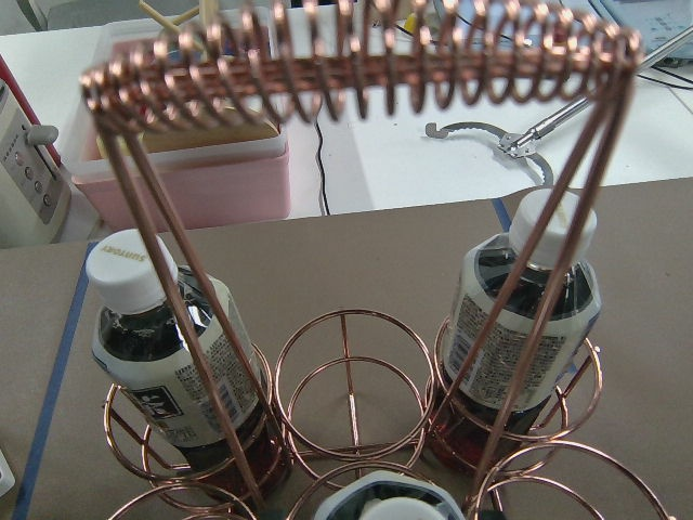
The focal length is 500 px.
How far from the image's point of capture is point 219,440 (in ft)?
0.84

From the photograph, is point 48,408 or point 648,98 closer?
point 48,408

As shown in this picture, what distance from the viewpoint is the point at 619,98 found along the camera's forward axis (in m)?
0.09

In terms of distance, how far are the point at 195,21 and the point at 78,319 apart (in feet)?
1.42

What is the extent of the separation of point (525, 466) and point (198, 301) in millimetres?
254

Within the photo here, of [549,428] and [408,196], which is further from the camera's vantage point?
[408,196]

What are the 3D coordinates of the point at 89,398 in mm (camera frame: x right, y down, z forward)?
(-199, 105, 389)

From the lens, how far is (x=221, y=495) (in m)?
0.31

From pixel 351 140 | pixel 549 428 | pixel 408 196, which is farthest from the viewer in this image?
pixel 351 140

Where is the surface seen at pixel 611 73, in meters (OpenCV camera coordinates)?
(0.043, -0.031, 0.082)

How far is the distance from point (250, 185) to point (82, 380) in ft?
0.92

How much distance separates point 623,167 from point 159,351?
2.253 ft

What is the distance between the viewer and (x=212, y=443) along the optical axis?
255mm

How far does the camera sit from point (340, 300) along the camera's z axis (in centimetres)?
43.8

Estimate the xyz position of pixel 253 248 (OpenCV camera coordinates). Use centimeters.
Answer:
(-8.9, -1.4, 47.9)

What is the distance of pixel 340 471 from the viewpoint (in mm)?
291

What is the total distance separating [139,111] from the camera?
0.08 meters

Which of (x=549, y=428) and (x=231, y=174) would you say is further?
(x=231, y=174)

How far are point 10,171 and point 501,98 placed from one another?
577 millimetres

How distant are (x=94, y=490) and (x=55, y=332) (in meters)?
0.15

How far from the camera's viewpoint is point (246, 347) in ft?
0.82

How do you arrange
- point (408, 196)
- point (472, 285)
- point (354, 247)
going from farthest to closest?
point (408, 196)
point (354, 247)
point (472, 285)

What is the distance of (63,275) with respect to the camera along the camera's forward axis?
18.34 inches
